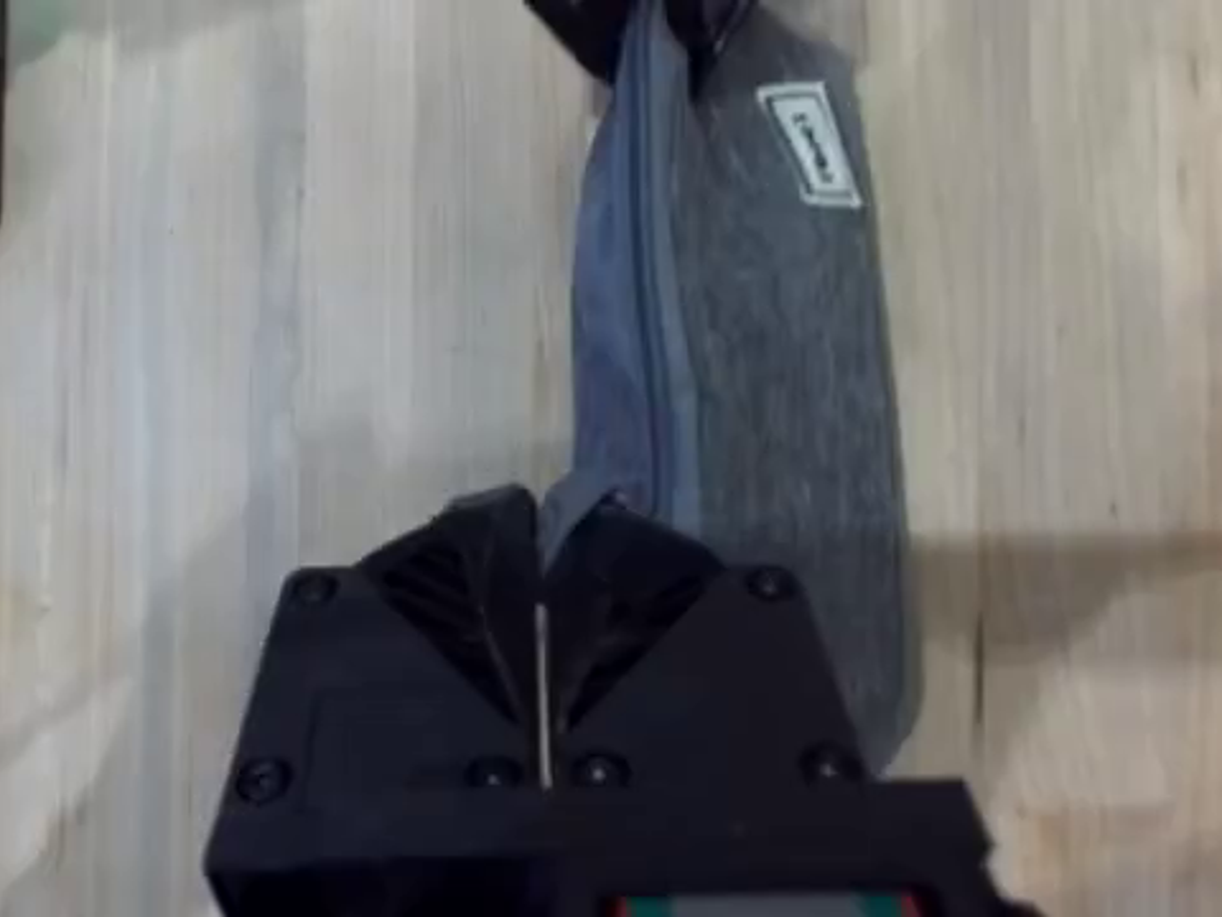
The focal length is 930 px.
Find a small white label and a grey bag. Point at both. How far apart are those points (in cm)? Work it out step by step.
Small white label: at (793, 100), depth ≈ 24.0 cm
Grey bag: at (737, 416), depth ≈ 20.9 cm
Offset across the image ≈ 8.5 cm
Depth offset = 24.0 - 20.9 = 3.1 cm
Total distance = √(offset across the image² + depth offset²) = √(8.5² + 3.1²) = 9.0 cm
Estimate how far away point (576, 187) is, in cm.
31.1
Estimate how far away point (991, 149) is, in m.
0.27
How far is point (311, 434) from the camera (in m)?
0.34
